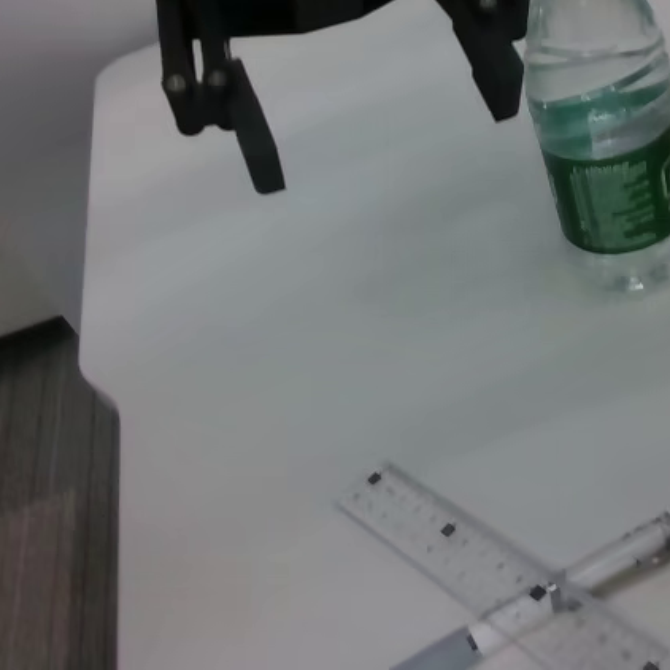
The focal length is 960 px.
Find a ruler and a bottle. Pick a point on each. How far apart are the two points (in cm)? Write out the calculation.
Ruler: pixel (480, 567), depth ~ 36.7 cm
Bottle: pixel (596, 59), depth ~ 37.7 cm
Gap in the image plane ~ 20.1 cm
Depth gap = 37.7 - 36.7 = 1.0 cm
Distance = sqrt(gap in the image plane**2 + depth gap**2) = sqrt(20.1**2 + 1.0**2) = 20.1 cm
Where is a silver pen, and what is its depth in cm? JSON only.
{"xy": [646, 546], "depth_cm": 34.8}
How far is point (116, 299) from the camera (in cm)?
56.4
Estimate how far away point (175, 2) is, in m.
0.35
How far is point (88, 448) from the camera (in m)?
1.61
